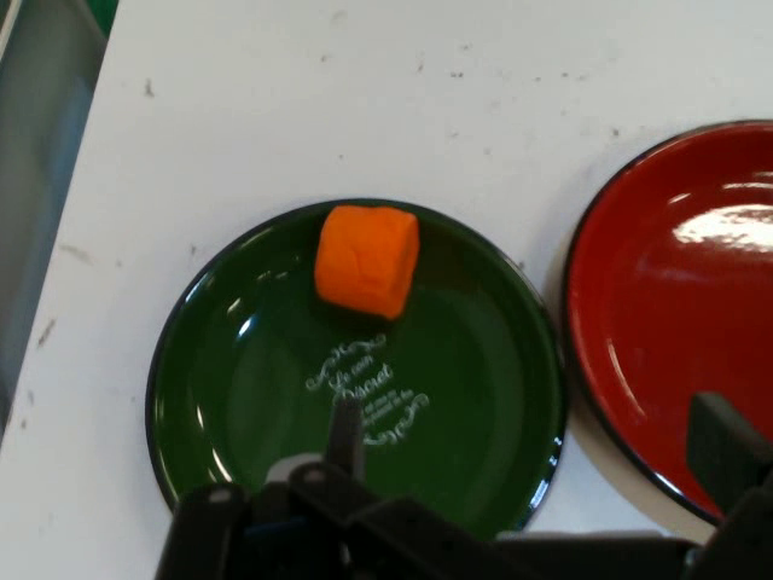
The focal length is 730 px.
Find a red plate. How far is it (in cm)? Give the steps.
Pixel: (652, 328)
Edges: (667, 140), (667, 493)
Size in the image = 493 − 140 = 353 px
True size ≈ 19.8 cm
Distance from the camera = focal length × true size / size in the image = 730 × 19.8 / 353 = 40.9 cm
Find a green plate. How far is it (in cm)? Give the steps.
Pixel: (471, 400)
Edges: (158, 344), (562, 380)
Size in the image = √((562 − 158)² + (380 − 344)²) = 406 px
True size ≈ 21.8 cm
Distance from the camera = focal length × true size / size in the image = 730 × 21.8 / 406 = 39.2 cm
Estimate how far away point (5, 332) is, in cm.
70.8
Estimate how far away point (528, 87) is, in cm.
49.1
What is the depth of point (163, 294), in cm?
44.8
